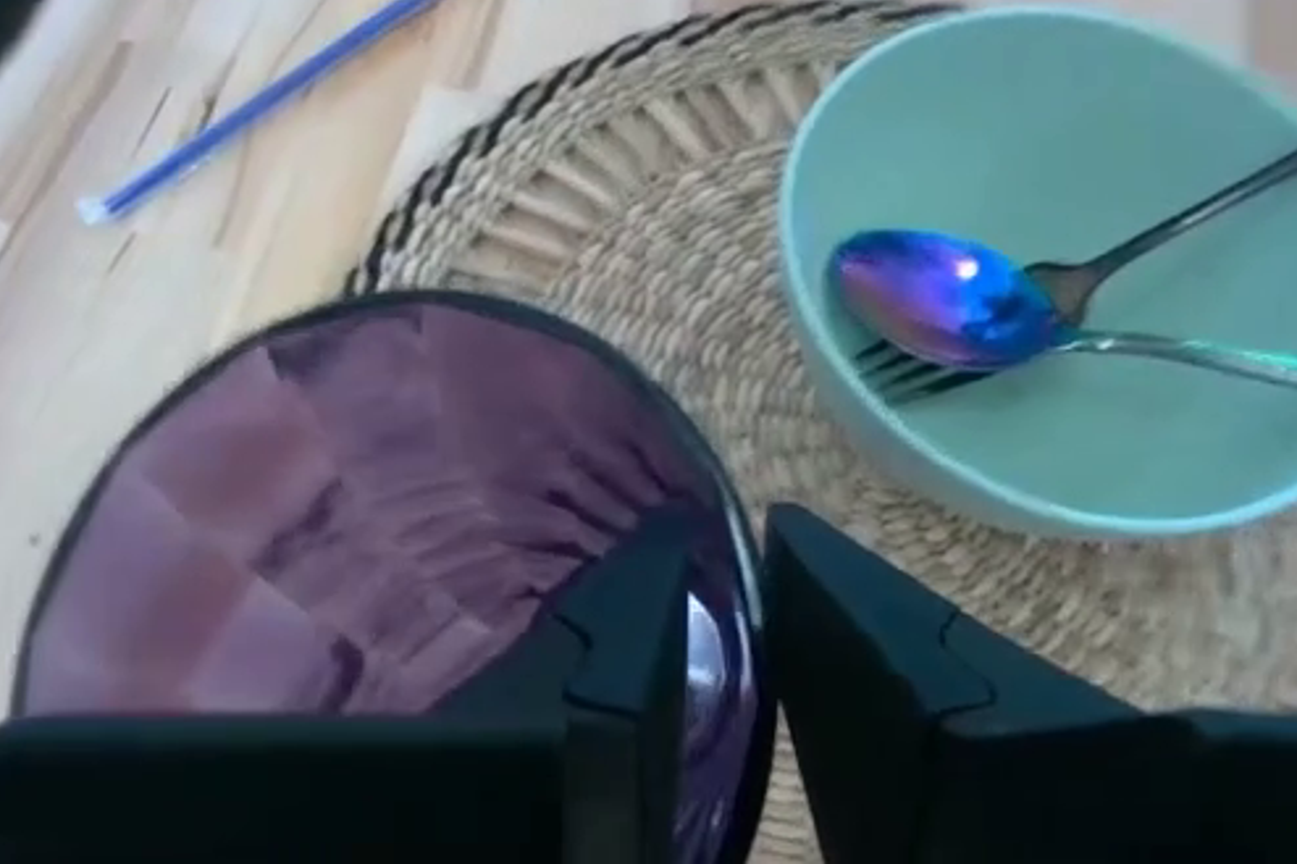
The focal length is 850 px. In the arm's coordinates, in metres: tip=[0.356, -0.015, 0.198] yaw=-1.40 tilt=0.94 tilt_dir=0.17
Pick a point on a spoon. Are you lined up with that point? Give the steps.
Spoon: at (935, 290)
Spot straight below the gripper: (729, 547)
Gap right in the picture ≈ 0.070 m
Gap up in the picture ≈ 0.115 m
Picture right, in the arm's axes = (cos(yaw), sin(yaw)) = (cos(-1.40), sin(-1.40)) = (0.170, -0.985)
Picture up, in the arm's axes = (-sin(yaw), cos(yaw)) = (0.985, 0.170)
Move = gap right × picture right + gap up × picture up = 0.070 × (0.170, -0.985) + 0.115 × (0.985, 0.170) = (0.125, -0.049) m
Target = tip + move = (0.356, -0.015) + (0.125, -0.049) = (0.481, -0.064) m
Length of the move = √(0.125² + (-0.049)²) = 0.134 m
Lined up (within 0.02 m)? 0.134 ≥ 0.02, so no
